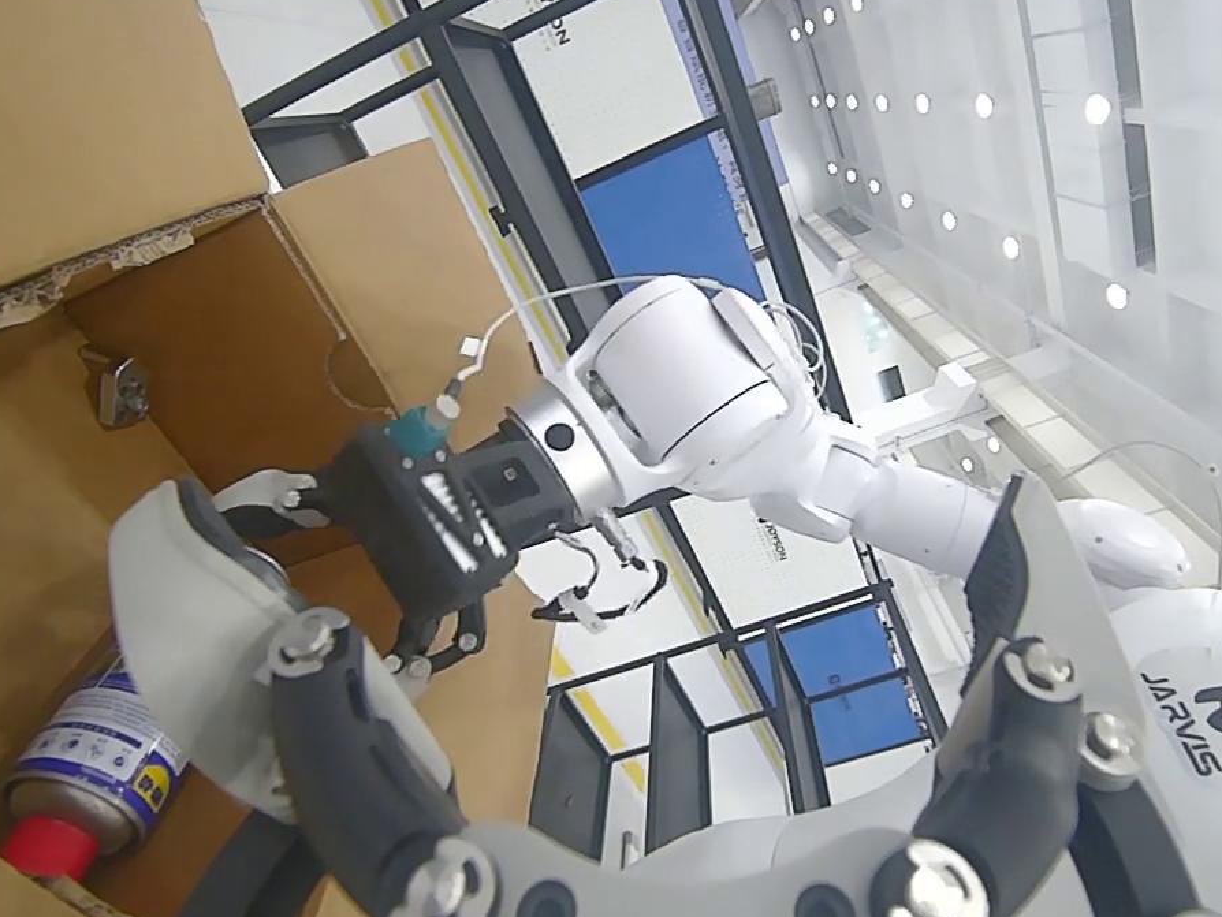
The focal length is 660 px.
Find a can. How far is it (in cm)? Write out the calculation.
Location: (88, 789)
Endpoints: (39, 735), (153, 824)
Apparent size = sqrt((153 - 39)**2 + (824 - 735)**2) = 145 px
True size ~ 6.2 cm
Distance = focal length * true size / apparent size = 660 * 6.2 / 145 = 28.2 cm
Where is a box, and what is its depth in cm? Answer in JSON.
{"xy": [56, 172], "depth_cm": 21.0}
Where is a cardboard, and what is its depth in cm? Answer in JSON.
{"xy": [38, 78], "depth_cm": 20.5}
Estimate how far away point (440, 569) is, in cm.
21.7
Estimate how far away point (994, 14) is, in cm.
439.6
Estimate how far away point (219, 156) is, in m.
0.306
